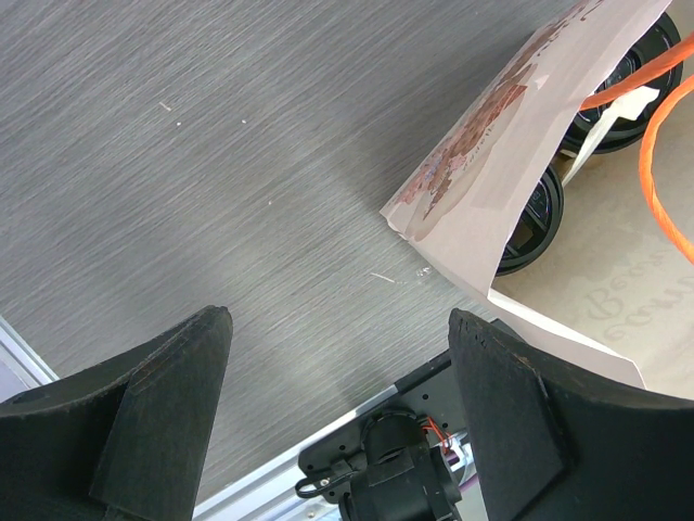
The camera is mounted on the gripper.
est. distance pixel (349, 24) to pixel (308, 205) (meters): 0.156
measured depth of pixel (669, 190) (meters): 0.267
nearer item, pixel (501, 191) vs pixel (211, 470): pixel (501, 191)
